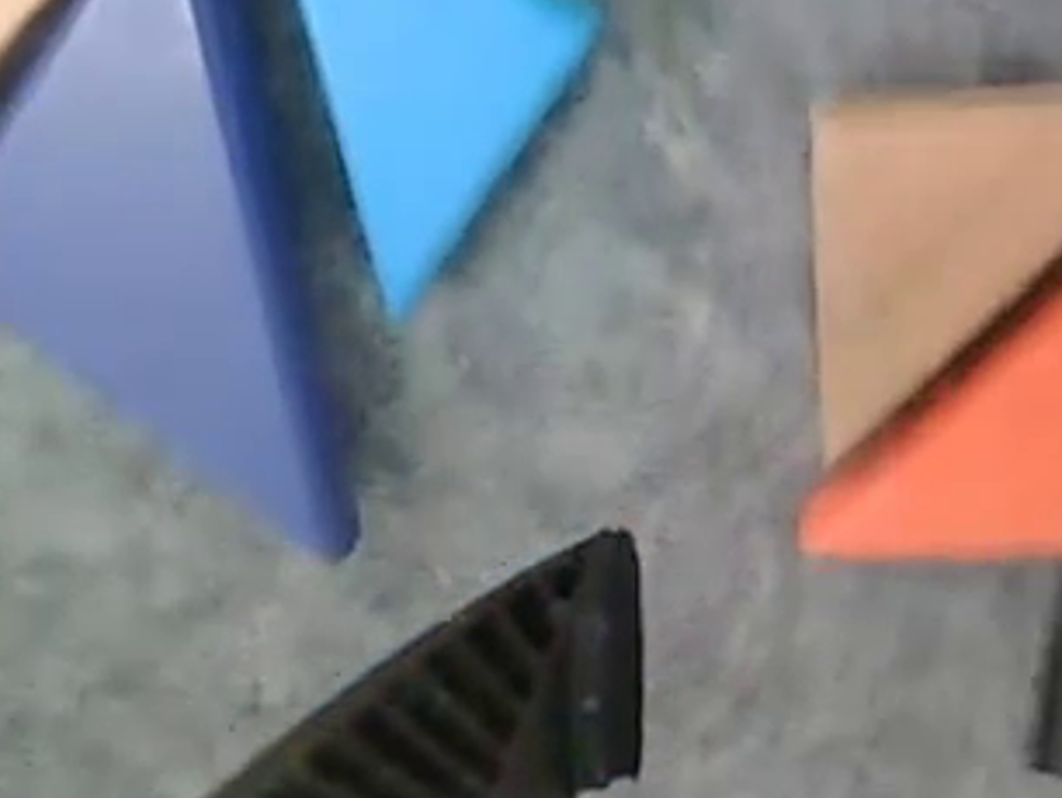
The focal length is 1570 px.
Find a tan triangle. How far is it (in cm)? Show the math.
Pixel: (956, 223)
Opposite edges: (846, 97), (1026, 290)
Apparent size = √((1026 - 846)² + (290 - 97)²) = 264 px
True size ≈ 2.5 cm
Distance = focal length × true size / apparent size = 1570 × 2.5 / 264 = 14.9 cm
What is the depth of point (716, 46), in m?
0.143
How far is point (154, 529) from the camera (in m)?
0.166
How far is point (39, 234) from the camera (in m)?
0.141
